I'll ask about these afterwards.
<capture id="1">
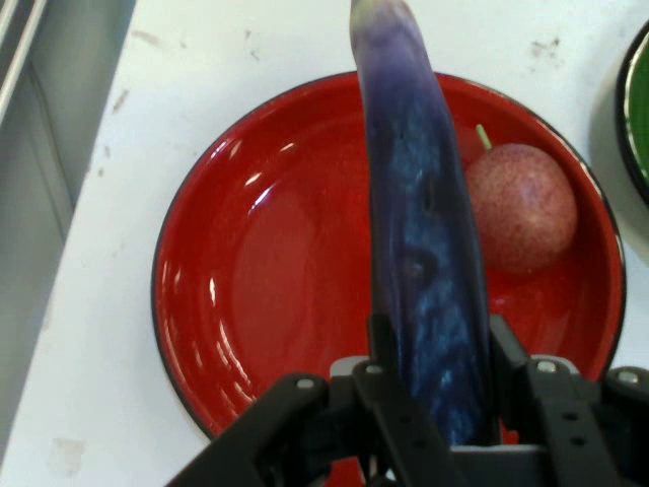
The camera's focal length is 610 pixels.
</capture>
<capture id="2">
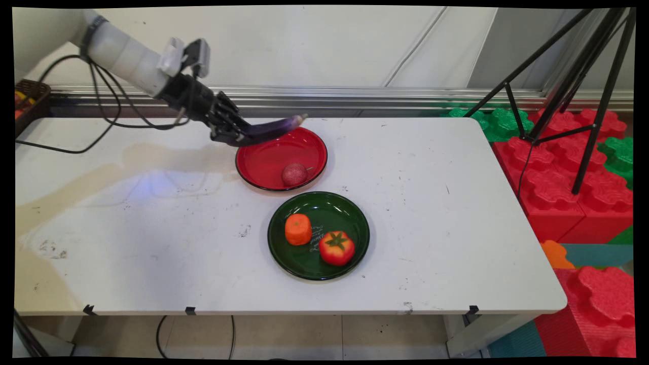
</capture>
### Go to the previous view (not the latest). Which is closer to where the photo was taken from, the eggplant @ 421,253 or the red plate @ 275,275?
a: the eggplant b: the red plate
a

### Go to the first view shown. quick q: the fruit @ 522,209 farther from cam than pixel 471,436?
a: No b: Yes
b

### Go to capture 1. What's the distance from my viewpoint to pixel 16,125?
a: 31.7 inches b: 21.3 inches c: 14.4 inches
b

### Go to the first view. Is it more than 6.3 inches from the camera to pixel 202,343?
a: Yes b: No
a

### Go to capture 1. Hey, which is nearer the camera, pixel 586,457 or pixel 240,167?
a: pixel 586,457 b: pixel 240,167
a

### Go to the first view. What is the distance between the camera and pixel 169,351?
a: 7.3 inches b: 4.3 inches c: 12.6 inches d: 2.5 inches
c

